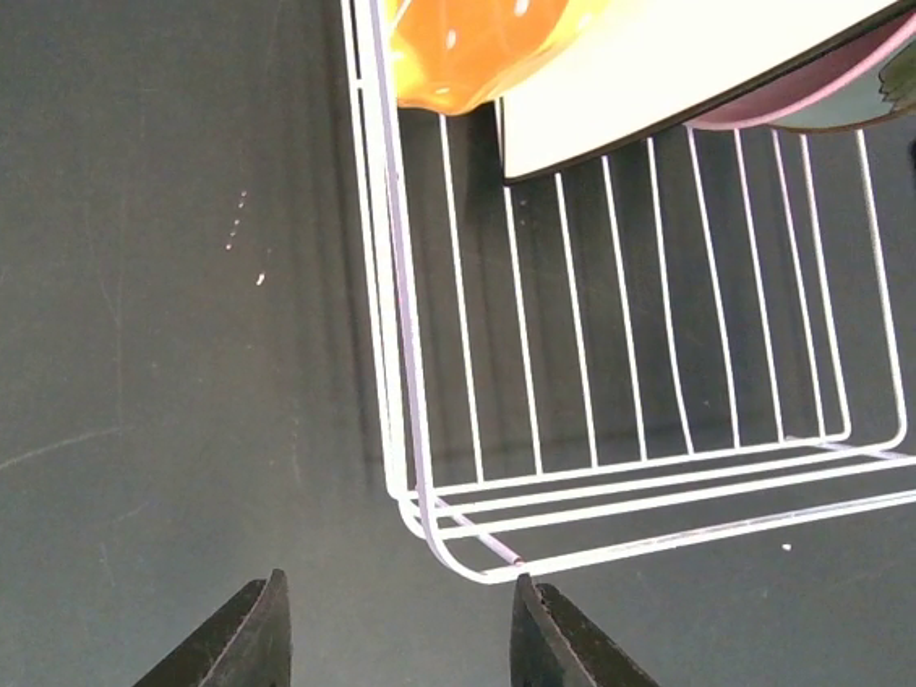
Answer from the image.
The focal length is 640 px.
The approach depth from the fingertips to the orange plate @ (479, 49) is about 0.19m.
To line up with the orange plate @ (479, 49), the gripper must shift right.
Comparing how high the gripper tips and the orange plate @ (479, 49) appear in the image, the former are lower.
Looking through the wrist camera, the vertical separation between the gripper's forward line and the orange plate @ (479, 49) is 0.09m up.
